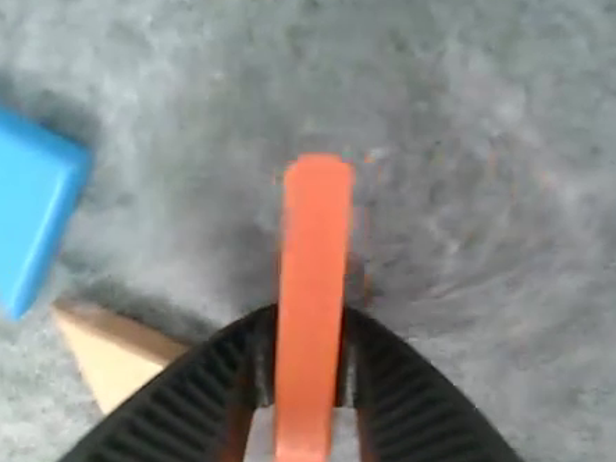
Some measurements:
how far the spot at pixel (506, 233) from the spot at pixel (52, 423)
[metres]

0.101 m

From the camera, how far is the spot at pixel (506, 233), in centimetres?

11.1 cm

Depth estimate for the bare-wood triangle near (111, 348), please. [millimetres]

117 mm

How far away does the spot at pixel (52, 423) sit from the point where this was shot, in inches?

5.3 in

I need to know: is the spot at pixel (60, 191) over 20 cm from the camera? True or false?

False

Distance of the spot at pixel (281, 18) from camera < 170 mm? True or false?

True

